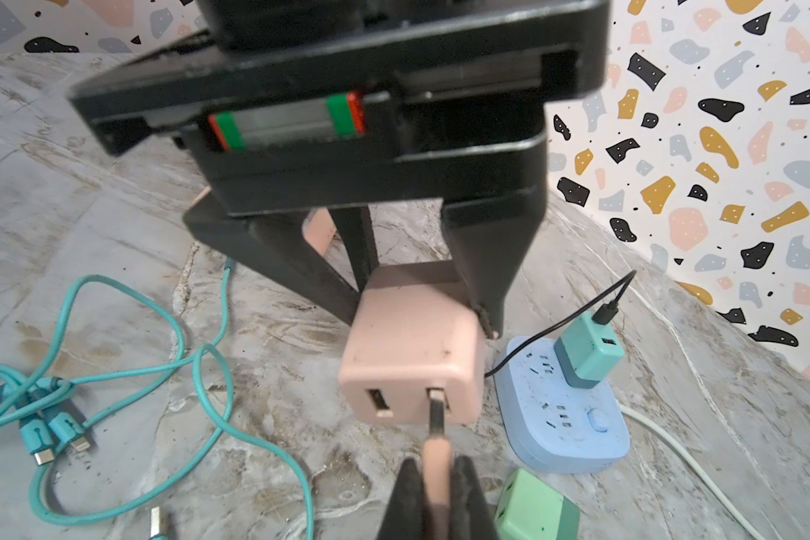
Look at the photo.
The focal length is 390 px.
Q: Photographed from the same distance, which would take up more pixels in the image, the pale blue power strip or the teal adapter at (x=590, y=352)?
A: The pale blue power strip
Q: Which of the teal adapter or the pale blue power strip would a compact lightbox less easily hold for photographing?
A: The pale blue power strip
